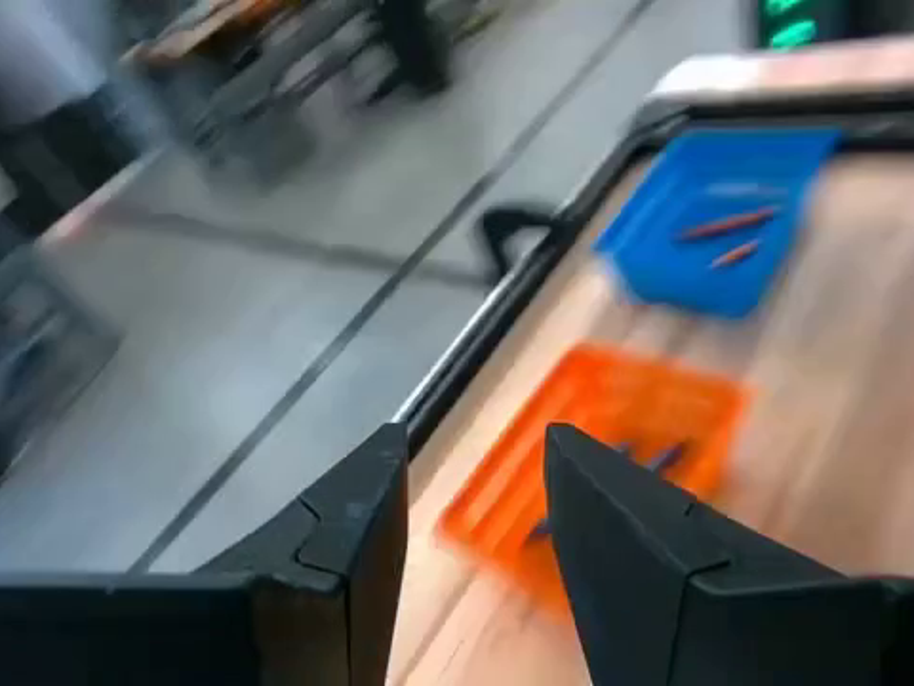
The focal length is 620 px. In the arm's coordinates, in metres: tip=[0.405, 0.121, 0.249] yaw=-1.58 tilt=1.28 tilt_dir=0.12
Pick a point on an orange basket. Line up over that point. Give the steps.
Orange basket: pixel (644, 403)
Spot straight below the gripper: below the image
Gap right in the image ≈ 0.043 m
Gap up in the image ≈ 0.202 m
Image right, in the arm's axes = (cos(yaw), sin(yaw)) = (cos(-1.58), sin(-1.58)) = (-0.009, -1.000)
Image up, in the arm's axes = (-sin(yaw), cos(yaw)) = (1.000, -0.009)
Move = gap right * image right + gap up * image up = 0.043 * (-0.009, -1.000) + 0.202 * (1.000, -0.009) = (0.202, -0.045) m
Goal = tip + move = (0.405, 0.121) + (0.202, -0.045) = (0.607, 0.076) m
Length of the move = sqrt(0.202^2 + (-0.045)^2) = 0.207 m
Already lined up (within 0.02 m)? 0.207 >= 0.02, so no
